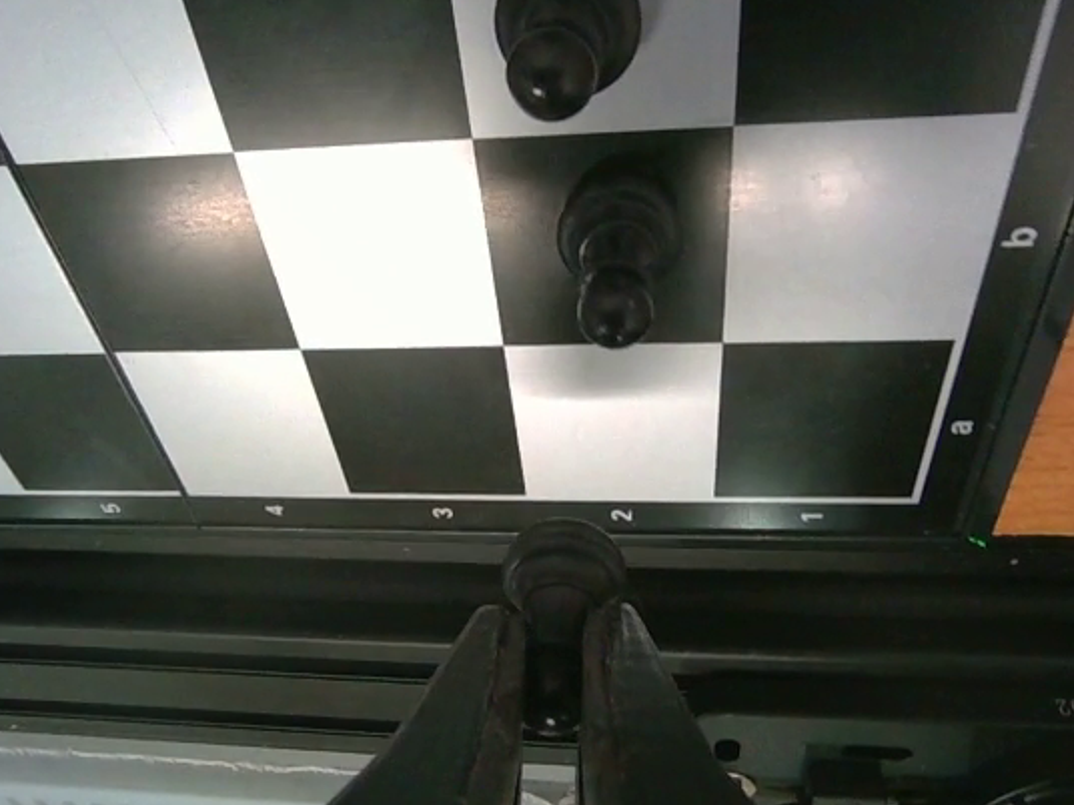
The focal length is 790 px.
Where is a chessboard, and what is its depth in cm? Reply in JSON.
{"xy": [239, 277], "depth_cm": 11.3}
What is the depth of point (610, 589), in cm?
9.6
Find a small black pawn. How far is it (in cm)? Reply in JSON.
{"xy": [570, 17], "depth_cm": 7.4}
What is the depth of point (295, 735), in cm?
22.9
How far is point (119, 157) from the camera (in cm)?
10.3
